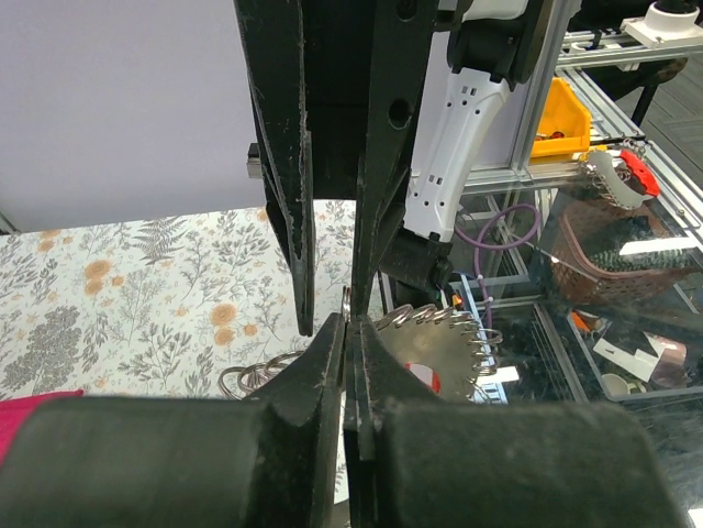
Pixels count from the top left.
[INFO] point [303, 141] camera distance: 14.9cm
[INFO] relative depth point [134, 250] wrt point [515, 307]: 13.2cm
[INFO] sensor-to-point [481, 430] distance: 3.2cm
[INFO] farther one between point [659, 166] and point [331, 59]: Point [659, 166]
[INFO] point [321, 350] range from camera: 10.6cm
